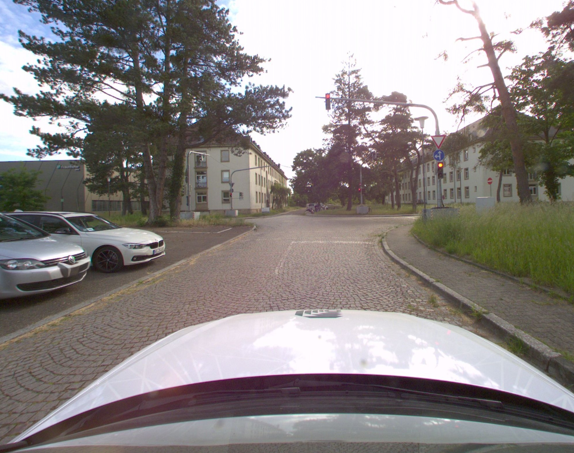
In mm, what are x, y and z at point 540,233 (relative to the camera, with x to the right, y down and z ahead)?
(5146, 150, 5246)

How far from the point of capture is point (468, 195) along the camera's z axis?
163 ft

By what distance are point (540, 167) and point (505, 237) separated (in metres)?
23.7

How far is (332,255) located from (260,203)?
4972 cm

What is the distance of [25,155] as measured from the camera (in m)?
17.2

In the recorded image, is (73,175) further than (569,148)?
Yes

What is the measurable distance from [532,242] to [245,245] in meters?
9.04

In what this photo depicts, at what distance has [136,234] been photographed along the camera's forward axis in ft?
26.2

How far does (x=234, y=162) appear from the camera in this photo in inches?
1905

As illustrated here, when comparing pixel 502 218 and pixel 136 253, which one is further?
pixel 136 253

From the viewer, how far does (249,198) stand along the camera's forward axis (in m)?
48.6

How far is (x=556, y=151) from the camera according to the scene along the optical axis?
18607mm

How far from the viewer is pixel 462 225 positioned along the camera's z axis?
784 centimetres

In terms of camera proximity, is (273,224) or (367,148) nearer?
(273,224)

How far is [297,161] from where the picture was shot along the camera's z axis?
55257 mm

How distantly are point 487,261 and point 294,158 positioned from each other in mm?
55117

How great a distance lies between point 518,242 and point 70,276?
8632mm

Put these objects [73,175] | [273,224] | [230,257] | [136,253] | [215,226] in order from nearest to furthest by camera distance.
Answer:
[136,253] < [230,257] < [215,226] < [273,224] < [73,175]

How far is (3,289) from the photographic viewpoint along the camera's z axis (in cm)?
488

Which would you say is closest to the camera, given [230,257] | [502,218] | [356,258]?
[502,218]

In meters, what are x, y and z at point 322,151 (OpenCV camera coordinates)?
(5.68, -11.79, 43.29)

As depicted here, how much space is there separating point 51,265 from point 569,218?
9.24 metres

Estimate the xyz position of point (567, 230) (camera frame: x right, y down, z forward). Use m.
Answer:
(4.79, 0.08, 4.37)
